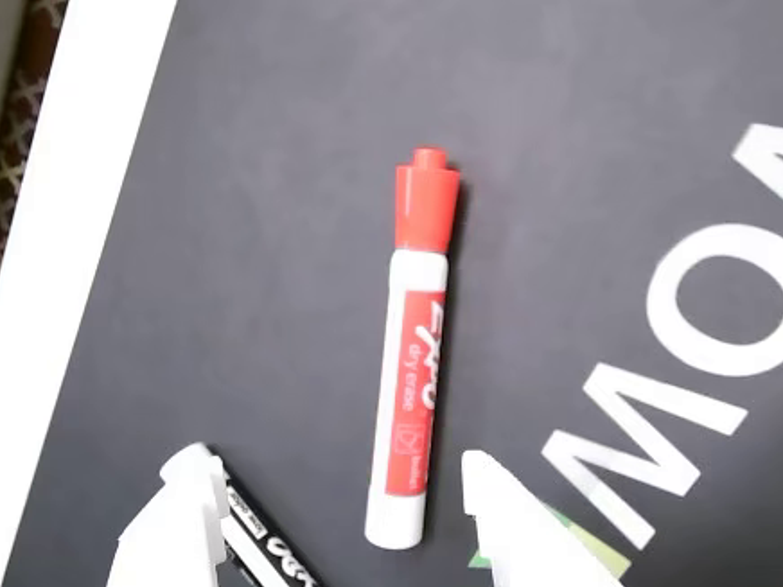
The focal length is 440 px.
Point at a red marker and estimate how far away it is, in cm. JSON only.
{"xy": [408, 372], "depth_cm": 16.4}
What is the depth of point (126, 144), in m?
0.217
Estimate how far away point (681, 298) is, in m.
0.142
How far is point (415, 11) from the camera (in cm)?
15.5
